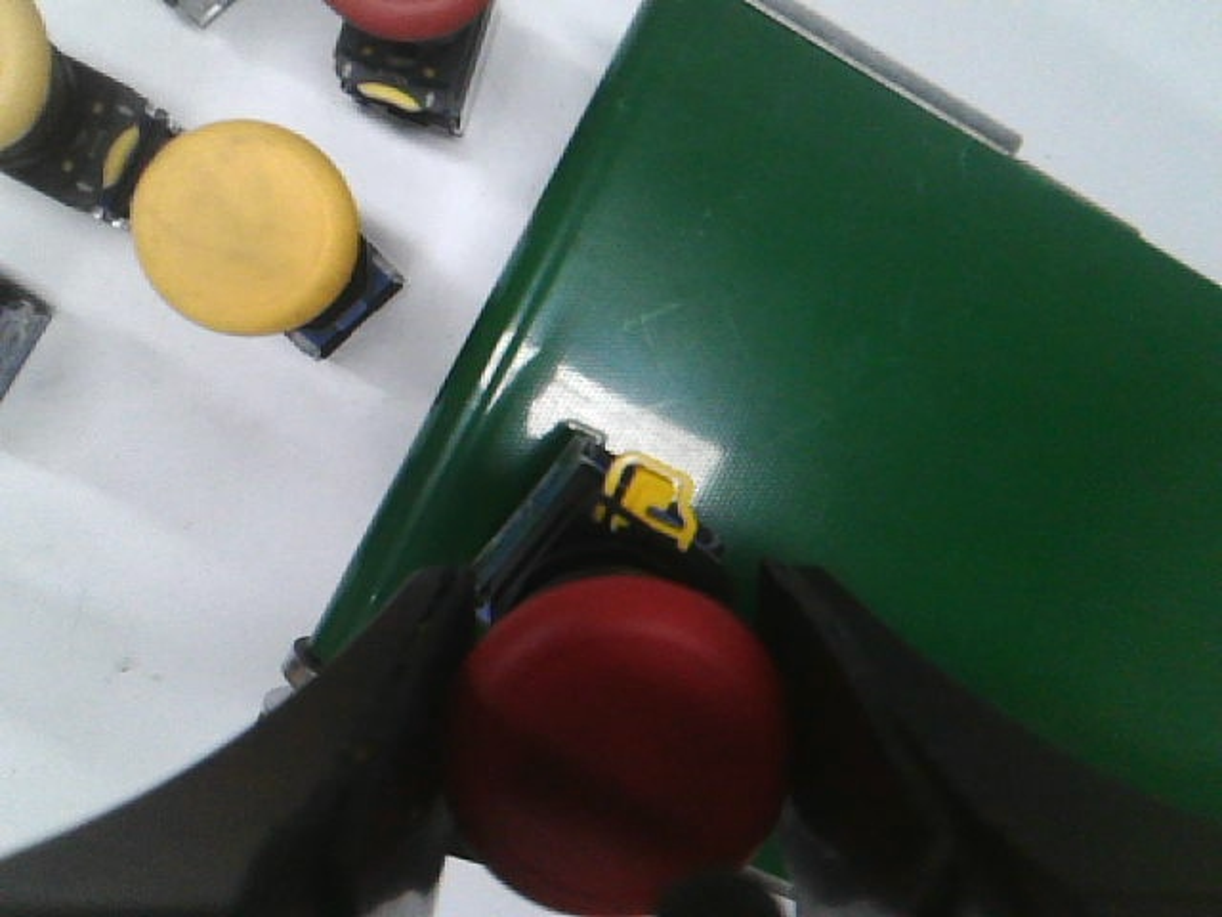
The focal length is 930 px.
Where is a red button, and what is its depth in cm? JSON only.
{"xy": [621, 730], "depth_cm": 9.7}
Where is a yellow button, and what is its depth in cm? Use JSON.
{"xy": [243, 211], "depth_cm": 16.4}
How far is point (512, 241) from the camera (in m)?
0.243
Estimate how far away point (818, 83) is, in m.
0.181
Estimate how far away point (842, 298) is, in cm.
18.4
